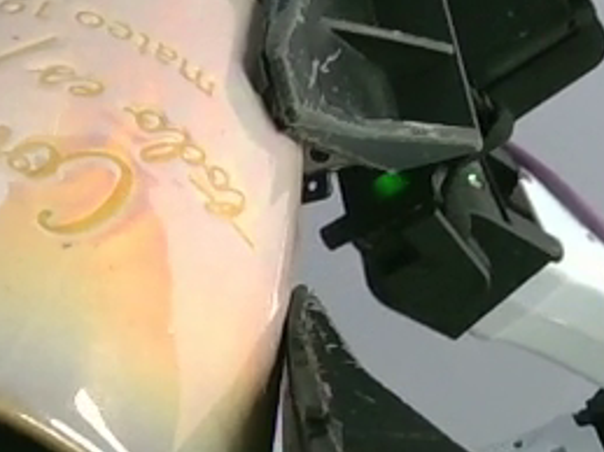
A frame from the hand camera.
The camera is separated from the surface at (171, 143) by 11.8 cm.
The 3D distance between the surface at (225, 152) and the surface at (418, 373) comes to 75.2 cm.
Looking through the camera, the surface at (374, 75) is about 19.2 cm away.
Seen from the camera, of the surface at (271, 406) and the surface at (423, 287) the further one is the surface at (423, 287).
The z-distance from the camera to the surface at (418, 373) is 85.4 cm.
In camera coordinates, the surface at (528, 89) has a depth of 31.5 cm.
